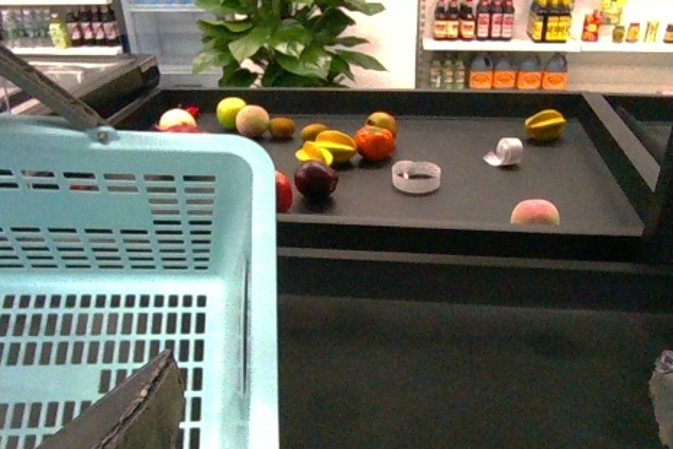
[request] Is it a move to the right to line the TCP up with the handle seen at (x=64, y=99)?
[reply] no
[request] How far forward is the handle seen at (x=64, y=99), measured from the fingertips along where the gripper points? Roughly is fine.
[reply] 11 in
